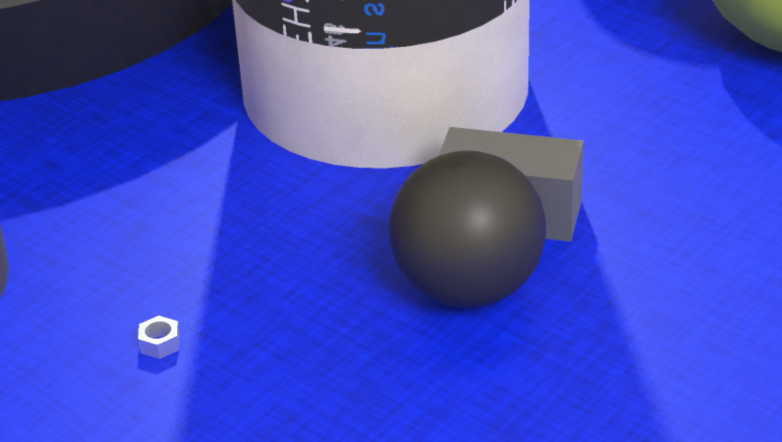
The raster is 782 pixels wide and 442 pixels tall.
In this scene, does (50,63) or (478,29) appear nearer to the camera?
(478,29)

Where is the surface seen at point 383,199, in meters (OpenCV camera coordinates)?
(-0.002, -0.006, 0.467)

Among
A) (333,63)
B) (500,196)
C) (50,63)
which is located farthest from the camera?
(50,63)

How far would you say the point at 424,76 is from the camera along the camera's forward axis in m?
0.463

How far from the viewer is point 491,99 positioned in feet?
1.578

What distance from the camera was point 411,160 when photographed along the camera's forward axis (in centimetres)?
47.9

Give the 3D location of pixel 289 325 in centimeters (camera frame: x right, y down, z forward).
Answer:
(-2.6, 2.7, 42.6)

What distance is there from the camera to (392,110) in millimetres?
468

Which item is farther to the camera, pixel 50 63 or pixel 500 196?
pixel 50 63

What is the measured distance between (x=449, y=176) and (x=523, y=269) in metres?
0.030

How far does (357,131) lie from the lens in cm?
47.2

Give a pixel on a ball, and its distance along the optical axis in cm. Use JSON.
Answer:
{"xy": [467, 228], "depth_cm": 40.2}

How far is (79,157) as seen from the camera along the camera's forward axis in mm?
490

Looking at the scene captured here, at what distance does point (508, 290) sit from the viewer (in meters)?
0.414

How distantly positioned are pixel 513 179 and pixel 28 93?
7.05 inches

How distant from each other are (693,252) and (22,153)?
0.198 metres

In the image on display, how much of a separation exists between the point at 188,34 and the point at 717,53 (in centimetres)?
16.9

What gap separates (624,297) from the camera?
0.429 m
